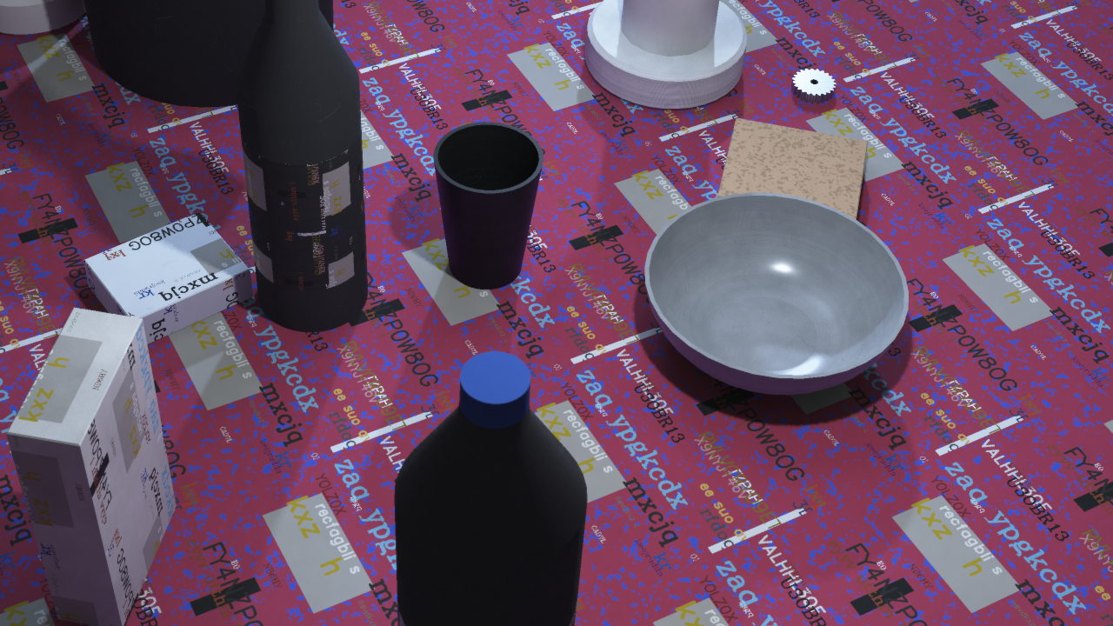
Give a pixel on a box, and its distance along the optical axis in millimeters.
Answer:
(795, 164), 1267 millimeters

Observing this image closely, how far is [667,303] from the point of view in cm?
116.1

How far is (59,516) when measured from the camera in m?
0.910

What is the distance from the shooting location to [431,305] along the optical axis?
1.179m

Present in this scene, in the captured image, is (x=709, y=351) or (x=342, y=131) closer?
(x=342, y=131)

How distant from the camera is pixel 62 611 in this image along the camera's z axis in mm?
977

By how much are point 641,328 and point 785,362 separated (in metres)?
0.102

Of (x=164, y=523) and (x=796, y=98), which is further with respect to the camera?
(x=796, y=98)

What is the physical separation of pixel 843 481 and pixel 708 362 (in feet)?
0.379

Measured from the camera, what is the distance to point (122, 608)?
0.972 metres

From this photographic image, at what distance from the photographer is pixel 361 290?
3.806 ft

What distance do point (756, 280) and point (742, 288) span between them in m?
0.013

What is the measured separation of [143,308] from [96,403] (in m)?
0.252

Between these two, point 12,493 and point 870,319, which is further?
point 870,319

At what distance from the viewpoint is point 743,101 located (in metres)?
1.357

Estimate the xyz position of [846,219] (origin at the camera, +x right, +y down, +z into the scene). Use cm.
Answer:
(20.3, -6.5, 118.3)

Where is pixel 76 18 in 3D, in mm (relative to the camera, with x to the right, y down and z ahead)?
(-392, -240, 1381)

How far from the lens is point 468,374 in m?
0.716
